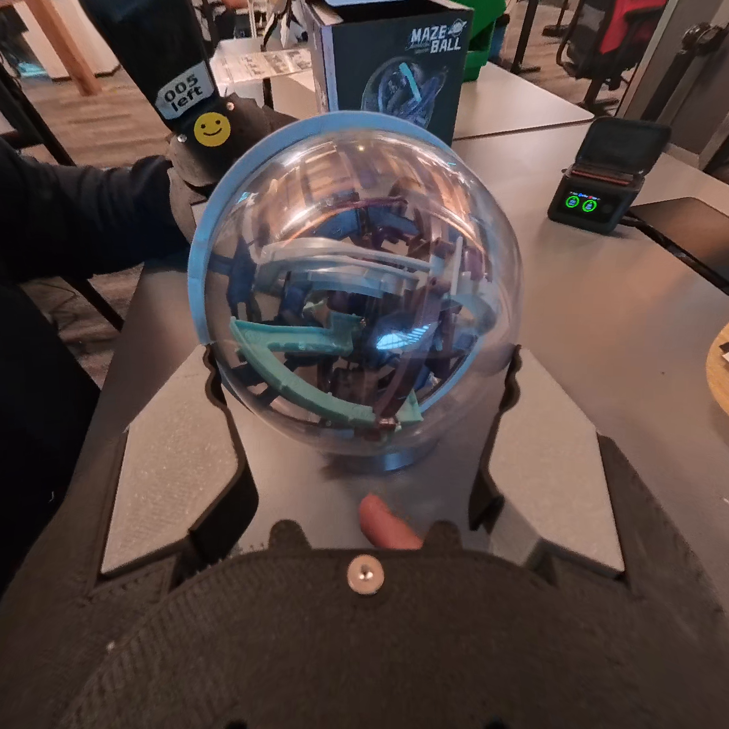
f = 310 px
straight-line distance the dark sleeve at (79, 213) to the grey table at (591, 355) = 518mm
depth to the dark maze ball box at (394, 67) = 359mm
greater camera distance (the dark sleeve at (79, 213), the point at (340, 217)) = the dark sleeve at (79, 213)
